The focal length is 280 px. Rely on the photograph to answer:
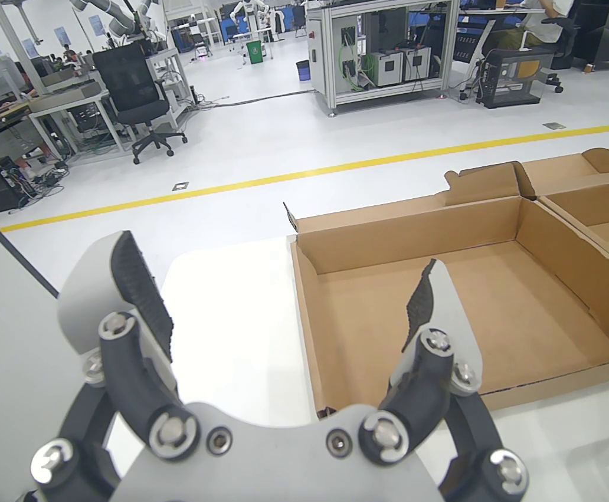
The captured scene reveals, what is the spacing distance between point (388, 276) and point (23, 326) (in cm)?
59.9

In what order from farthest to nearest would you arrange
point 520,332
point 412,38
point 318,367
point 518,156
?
1. point 412,38
2. point 518,156
3. point 520,332
4. point 318,367

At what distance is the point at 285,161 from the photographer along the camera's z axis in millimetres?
2283

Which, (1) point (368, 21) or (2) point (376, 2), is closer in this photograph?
(2) point (376, 2)

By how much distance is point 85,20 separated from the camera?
311.3 cm

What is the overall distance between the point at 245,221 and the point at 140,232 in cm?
74.4

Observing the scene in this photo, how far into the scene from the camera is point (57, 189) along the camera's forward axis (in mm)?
2576

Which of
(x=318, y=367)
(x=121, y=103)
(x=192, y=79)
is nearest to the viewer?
(x=318, y=367)

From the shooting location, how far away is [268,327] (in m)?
0.37

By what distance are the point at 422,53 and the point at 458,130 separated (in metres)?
1.06

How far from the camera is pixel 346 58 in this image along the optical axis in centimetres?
272.8

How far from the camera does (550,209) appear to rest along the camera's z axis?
361 mm

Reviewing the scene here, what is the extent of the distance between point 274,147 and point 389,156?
1009 millimetres

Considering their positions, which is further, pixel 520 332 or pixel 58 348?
pixel 58 348

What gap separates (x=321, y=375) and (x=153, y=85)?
11.095 feet

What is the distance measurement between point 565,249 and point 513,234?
77 mm

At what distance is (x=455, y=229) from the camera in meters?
0.40

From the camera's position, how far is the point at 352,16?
2526 mm

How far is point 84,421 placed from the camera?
65mm

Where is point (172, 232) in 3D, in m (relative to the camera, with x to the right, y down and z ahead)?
(-0.863, -0.123, 1.768)

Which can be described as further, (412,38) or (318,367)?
(412,38)

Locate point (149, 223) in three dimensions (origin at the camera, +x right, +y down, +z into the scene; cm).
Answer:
(-107.8, -18.9, 186.6)

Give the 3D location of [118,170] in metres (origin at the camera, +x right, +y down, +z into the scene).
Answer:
(-1.870, -0.811, 2.637)
